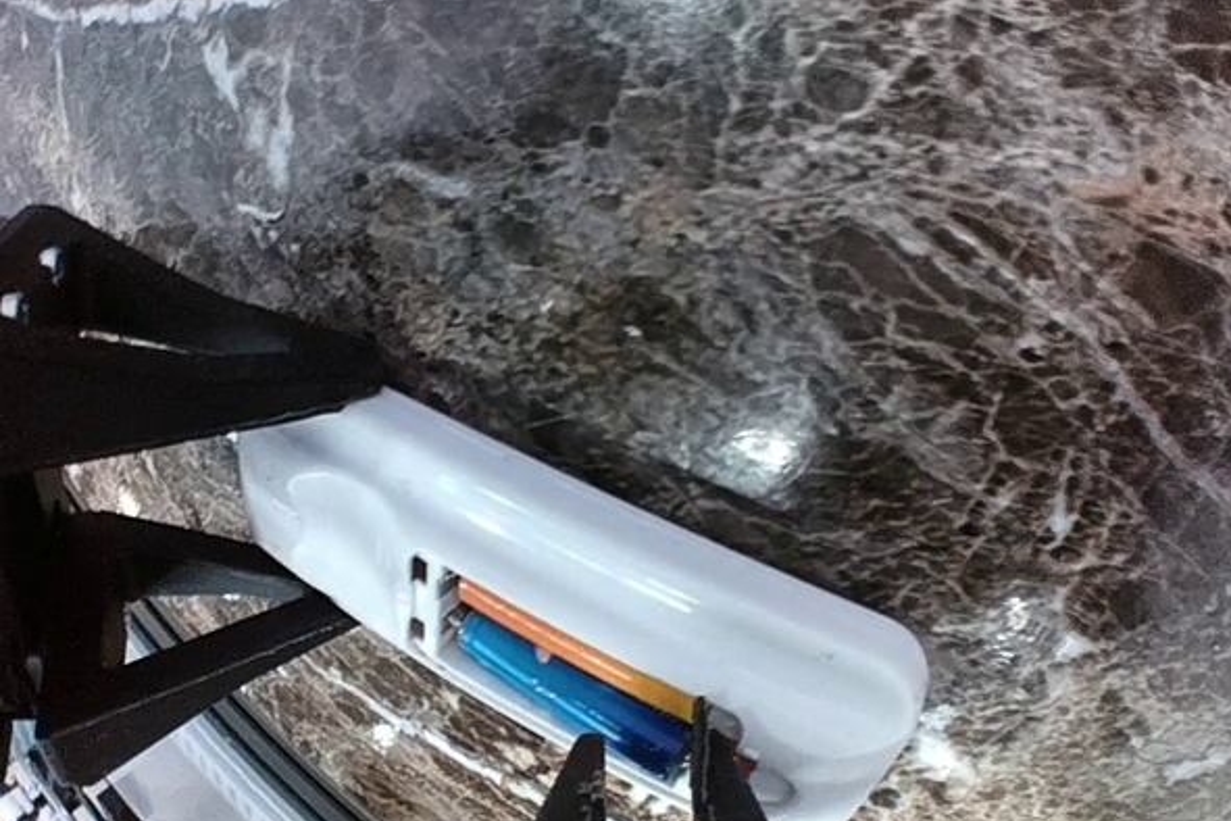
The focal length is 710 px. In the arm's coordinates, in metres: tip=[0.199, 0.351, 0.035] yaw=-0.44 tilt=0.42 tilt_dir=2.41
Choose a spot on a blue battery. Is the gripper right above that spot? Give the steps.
Blue battery: pixel (617, 709)
Where the gripper would land: (707, 664)
Offset right in the picture ≈ -0.008 m
Offset up in the picture ≈ 0.002 m
Picture right, in the arm's axes = (cos(yaw), sin(yaw)) = (cos(-0.44), sin(-0.44)) = (0.905, -0.426)
Picture up, in the arm's axes = (-sin(yaw), cos(yaw)) = (0.426, 0.905)
Move = offset right · picture right + offset up · picture up = -0.008 · (0.905, -0.426) + 0.002 · (0.426, 0.905) = (-0.006, 0.005) m
Target = tip + move = (0.199, 0.351) + (-0.006, 0.005) = (0.193, 0.356) m
Length of the move = √((-0.006)² + 0.005²) = 0.008 m
Lined up (within 0.02 m)? 0.008 < 0.02, so yes
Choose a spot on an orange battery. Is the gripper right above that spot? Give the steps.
Orange battery: pixel (659, 694)
Where the gripper would land: (707, 664)
Offset right in the picture ≈ -0.002 m
Offset up in the picture ≈ 0.007 m (as if seen from straight overhead; perspective puts the point's pixel below the landing spot)
Picture right, in the arm's axes = (cos(yaw), sin(yaw)) = (cos(-0.44), sin(-0.44)) = (0.905, -0.426)
Picture up, in the arm's axes = (-sin(yaw), cos(yaw)) = (0.426, 0.905)
Move = offset right · picture right + offset up · picture up = -0.002 · (0.905, -0.426) + 0.007 · (0.426, 0.905) = (0.001, 0.007) m
Target = tip + move = (0.199, 0.351) + (0.001, 0.007) = (0.200, 0.358) m
Length of the move = √(0.001² + 0.007²) = 0.007 m
Lined up (within 0.02 m)? 0.007 < 0.02, so yes
